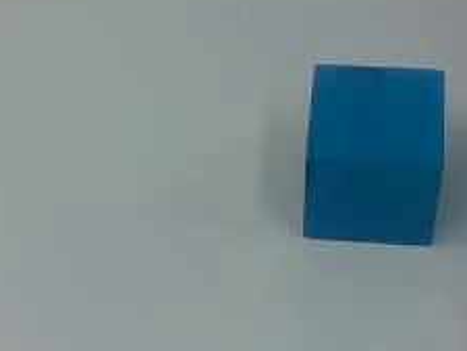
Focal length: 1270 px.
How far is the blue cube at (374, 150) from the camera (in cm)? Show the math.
Actual span ≈ 6.7 cm
Edge pixels: (370, 242), (379, 68)
Span in the image = sqrt((379 - 370)^2 + (242 - 68)^2) = 174 px
Distance = focal length * actual span / span in the image = 1270 * 6.7 / 174 = 48.9 cm
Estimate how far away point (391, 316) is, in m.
0.47
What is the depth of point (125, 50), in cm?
57.2
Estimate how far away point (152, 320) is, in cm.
47.6
